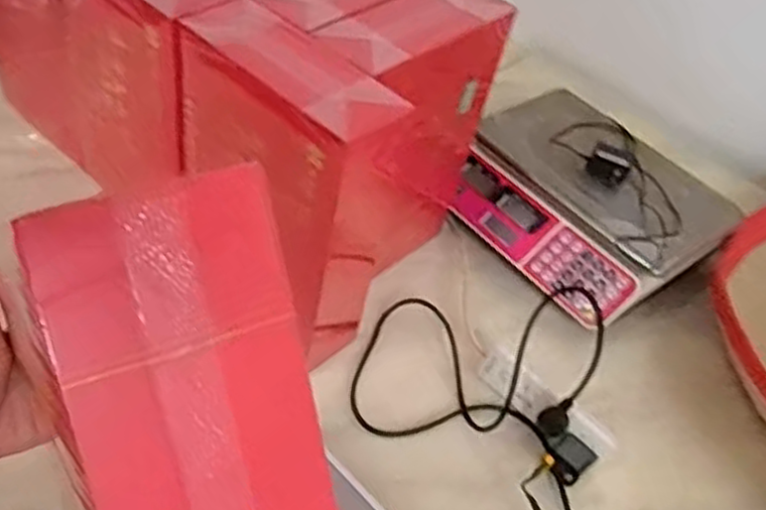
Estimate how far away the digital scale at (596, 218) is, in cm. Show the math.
Endpoints: (481, 121), (692, 268)
Real size: about 37.5 cm
Apparent size = sqrt((692 - 481)^2 + (268 - 121)^2) = 257 px
Focal length: about 720 px
Depth = focal length * real size / apparent size = 720 * 37.5 / 257 = 105.1 cm
